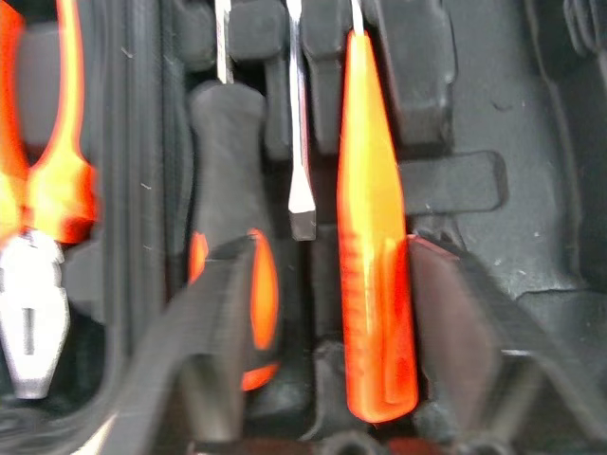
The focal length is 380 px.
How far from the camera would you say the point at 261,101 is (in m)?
0.118

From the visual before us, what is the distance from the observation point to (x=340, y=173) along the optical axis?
4.07 inches

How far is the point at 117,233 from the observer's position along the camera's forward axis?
0.113 m

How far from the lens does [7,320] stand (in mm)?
119

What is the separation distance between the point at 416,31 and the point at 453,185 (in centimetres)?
4.8

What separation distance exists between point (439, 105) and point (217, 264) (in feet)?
0.246

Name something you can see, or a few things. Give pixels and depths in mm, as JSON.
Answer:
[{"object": "slim orange screwdriver", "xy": [374, 283], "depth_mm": 96}]

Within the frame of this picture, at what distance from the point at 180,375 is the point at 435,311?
0.186 feet

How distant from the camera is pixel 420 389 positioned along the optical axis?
0.323 feet

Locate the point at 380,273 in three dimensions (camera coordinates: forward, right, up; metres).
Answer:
(0.096, 0.020, -0.011)

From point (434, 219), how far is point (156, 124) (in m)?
0.087

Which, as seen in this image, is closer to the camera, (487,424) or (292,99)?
(487,424)

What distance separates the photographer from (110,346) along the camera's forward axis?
0.111 m

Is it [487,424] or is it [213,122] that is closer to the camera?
[487,424]

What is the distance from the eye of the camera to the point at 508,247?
116mm

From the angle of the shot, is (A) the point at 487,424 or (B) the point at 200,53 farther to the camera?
(B) the point at 200,53

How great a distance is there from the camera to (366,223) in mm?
98

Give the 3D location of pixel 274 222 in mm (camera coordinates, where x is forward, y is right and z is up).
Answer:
(114, -9, 2)
